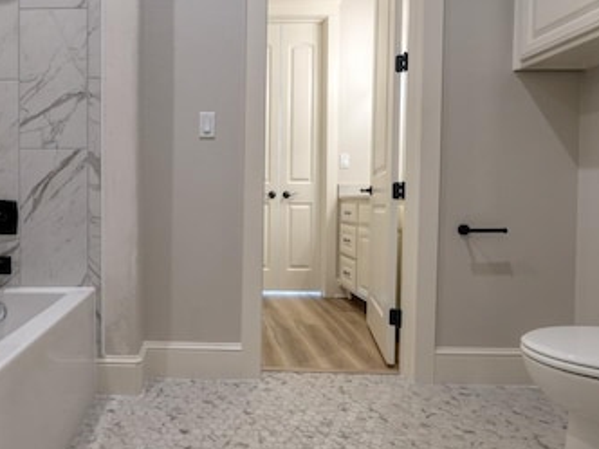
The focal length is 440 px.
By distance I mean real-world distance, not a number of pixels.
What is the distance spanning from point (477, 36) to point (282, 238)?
85.4 inches

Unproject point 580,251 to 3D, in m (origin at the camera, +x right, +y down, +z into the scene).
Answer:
(1.09, 0.10, 2.15)

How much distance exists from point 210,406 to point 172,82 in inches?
51.2

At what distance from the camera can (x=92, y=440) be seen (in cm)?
132

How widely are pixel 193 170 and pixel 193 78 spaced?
1.27 ft

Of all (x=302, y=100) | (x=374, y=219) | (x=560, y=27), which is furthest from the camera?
(x=302, y=100)

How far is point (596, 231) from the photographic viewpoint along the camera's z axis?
2083mm

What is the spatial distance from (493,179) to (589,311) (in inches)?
24.9

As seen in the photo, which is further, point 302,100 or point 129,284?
point 302,100

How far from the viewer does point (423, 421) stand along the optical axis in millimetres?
1733

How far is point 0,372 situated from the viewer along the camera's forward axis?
2.66 ft

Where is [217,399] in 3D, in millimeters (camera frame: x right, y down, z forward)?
(-335, 675, 1707)

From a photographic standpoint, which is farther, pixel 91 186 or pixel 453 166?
pixel 453 166

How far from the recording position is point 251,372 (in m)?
1.92

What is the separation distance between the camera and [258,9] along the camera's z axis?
1804 mm

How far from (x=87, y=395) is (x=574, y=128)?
2.20 m

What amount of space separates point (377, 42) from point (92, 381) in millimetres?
2159

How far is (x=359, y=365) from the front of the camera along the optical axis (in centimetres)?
222

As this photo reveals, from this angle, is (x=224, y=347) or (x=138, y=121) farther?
(x=224, y=347)

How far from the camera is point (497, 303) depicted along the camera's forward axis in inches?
83.7

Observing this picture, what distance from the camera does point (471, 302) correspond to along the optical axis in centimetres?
211

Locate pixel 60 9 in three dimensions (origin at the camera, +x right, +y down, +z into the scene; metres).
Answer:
(-0.92, -0.83, 1.51)

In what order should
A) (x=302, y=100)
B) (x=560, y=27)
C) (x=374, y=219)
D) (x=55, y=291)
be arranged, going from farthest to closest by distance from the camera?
(x=302, y=100)
(x=374, y=219)
(x=560, y=27)
(x=55, y=291)
